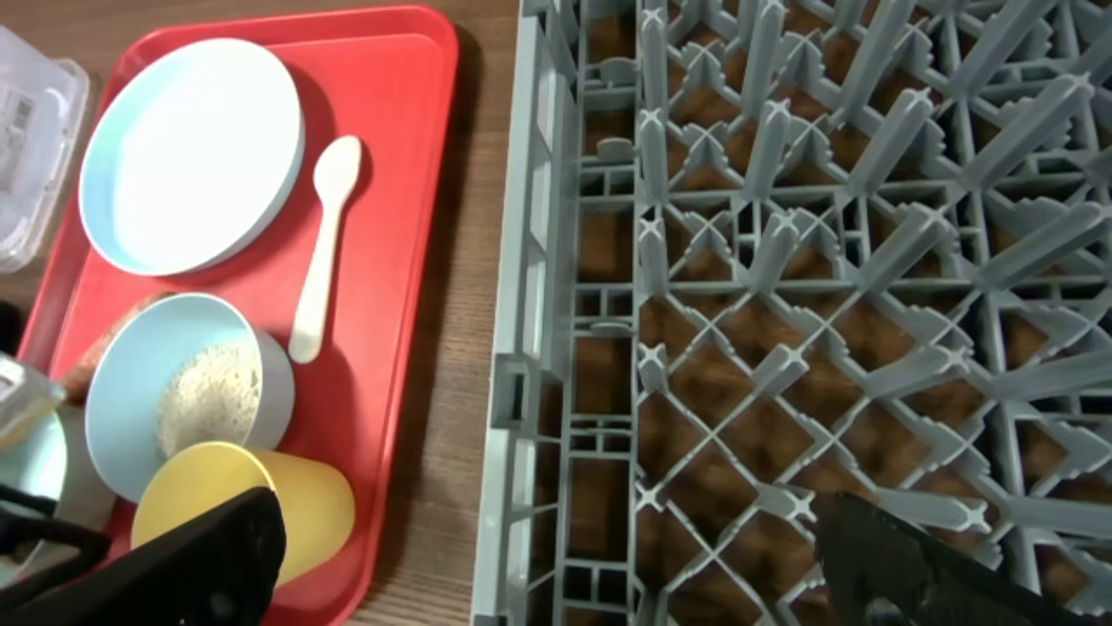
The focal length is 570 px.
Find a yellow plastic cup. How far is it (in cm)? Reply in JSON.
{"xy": [214, 470], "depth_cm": 27.1}
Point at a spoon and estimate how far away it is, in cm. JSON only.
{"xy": [337, 166], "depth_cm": 38.0}
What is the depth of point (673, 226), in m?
0.316
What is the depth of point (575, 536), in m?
0.288
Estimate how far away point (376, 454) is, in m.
0.326
